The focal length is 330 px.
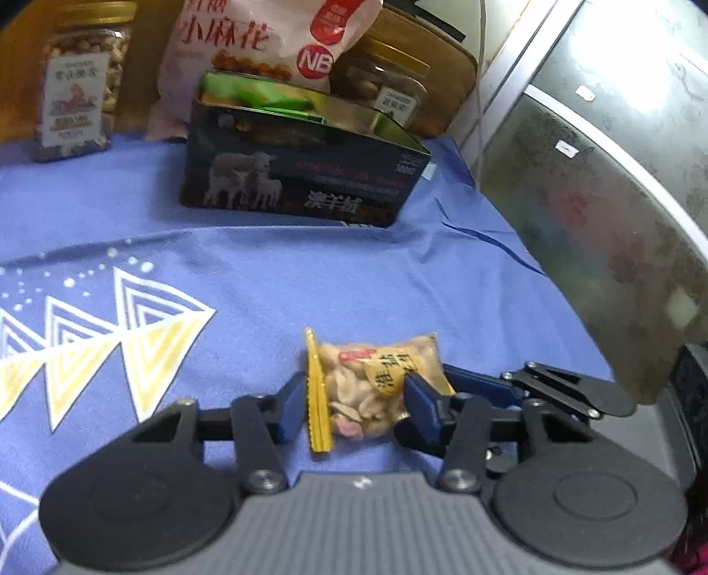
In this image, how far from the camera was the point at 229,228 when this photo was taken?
0.660 ft

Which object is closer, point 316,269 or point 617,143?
point 316,269

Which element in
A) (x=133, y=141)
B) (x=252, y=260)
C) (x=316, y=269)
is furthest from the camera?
(x=133, y=141)

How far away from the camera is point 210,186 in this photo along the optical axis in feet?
0.71

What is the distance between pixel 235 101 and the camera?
0.874ft

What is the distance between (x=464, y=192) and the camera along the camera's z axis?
1.593ft

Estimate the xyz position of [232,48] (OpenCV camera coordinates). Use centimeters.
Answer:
(-12.8, -25.2, 23.4)

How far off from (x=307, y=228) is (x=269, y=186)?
0.05 m

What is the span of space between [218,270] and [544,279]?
43.2 cm

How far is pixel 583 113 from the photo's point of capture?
1.321 feet

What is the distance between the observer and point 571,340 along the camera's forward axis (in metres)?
0.35

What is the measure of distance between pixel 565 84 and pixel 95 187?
0.69 metres

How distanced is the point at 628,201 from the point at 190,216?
1.944 feet

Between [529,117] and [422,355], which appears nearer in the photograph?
[422,355]

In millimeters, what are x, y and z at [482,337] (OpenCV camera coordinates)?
(101, 28, 263)

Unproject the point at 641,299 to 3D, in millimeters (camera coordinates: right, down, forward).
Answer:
(460, -8, 398)

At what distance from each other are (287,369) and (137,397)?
0.08m

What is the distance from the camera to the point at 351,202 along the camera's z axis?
282 mm

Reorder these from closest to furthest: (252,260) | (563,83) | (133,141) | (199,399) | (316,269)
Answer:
1. (199,399)
2. (252,260)
3. (316,269)
4. (133,141)
5. (563,83)

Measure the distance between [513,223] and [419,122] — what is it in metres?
0.26

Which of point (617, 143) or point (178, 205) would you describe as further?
point (617, 143)

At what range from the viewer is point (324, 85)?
309 mm

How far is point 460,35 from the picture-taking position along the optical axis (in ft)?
1.35
